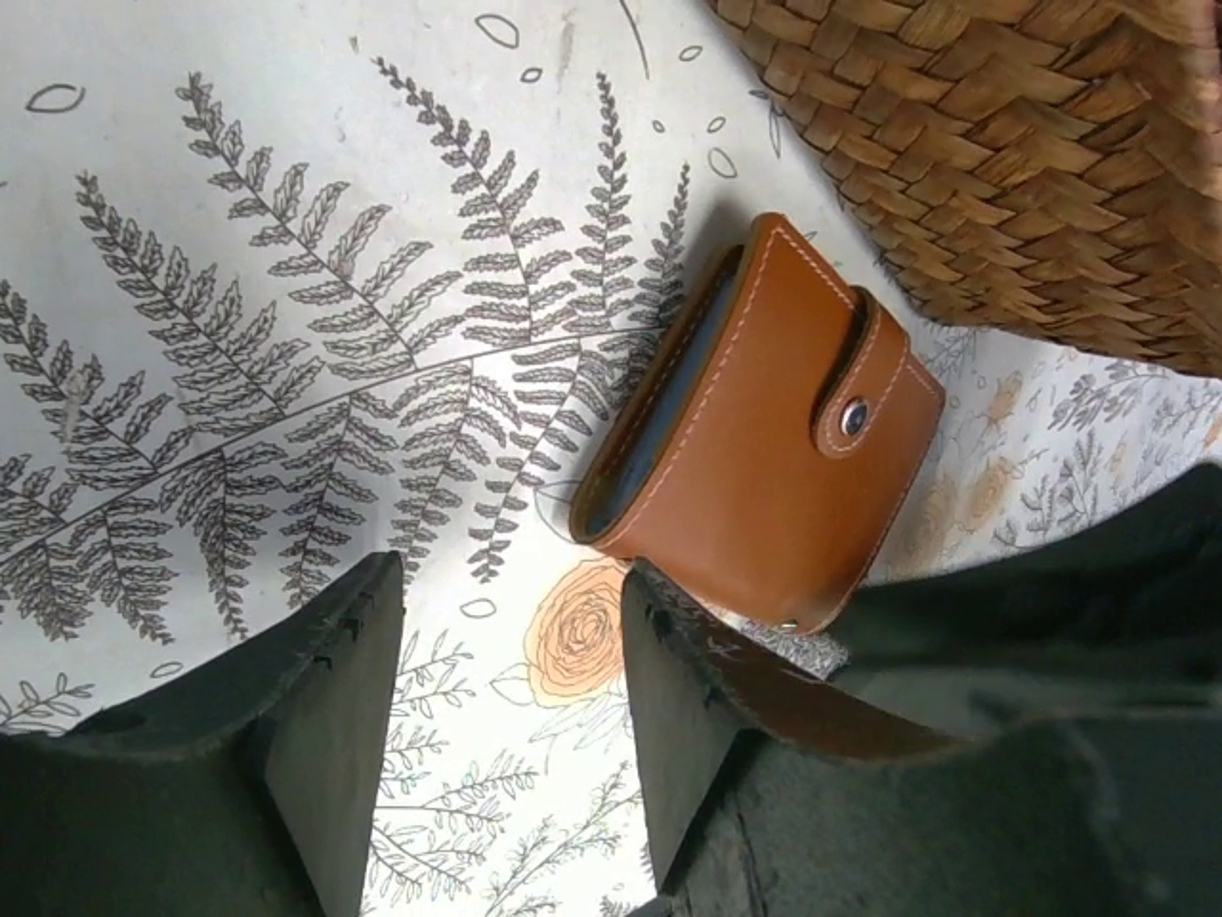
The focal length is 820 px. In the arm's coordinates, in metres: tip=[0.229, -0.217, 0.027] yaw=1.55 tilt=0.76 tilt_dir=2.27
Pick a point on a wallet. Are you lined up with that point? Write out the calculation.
Wallet: at (749, 478)
Going straight down, the gripper lands at: (455, 533)
Offset right in the image ≈ 0.067 m
Offset up in the image ≈ 0.001 m
Image right, in the arm's axes = (cos(yaw), sin(yaw)) = (cos(1.55), sin(1.55)) = (0.021, 1.000)
Image up, in the arm's axes = (-sin(yaw), cos(yaw)) = (-1.000, 0.021)
Move = offset right × image right + offset up × image up = 0.067 × (0.021, 1.000) + 0.001 × (-1.000, 0.021) = (0.000, 0.067) m
Target = tip + move = (0.229, -0.217) + (0.000, 0.067) = (0.229, -0.150) m
Length of the move = √(0.000² + 0.067²) = 0.067 m
Lined up (within 0.02 m)? 0.067 ≥ 0.02, so no
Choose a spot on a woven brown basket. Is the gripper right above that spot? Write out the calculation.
Woven brown basket: at (1074, 161)
Going straight down, the gripper lands at: (455, 533)
Offset right in the image ≈ 0.087 m
Offset up in the image ≈ 0.070 m
Image right, in the arm's axes = (cos(yaw), sin(yaw)) = (cos(1.55), sin(1.55)) = (0.021, 1.000)
Image up, in the arm's axes = (-sin(yaw), cos(yaw)) = (-1.000, 0.021)
Move = offset right × image right + offset up × image up = 0.087 × (0.021, 1.000) + 0.070 × (-1.000, 0.021) = (-0.068, 0.088) m
Target = tip + move = (0.229, -0.217) + (-0.068, 0.088) = (0.161, -0.129) m
Length of the move = √((-0.068)² + 0.088²) = 0.111 m
Lined up (within 0.02 m)? 0.111 ≥ 0.02, so no
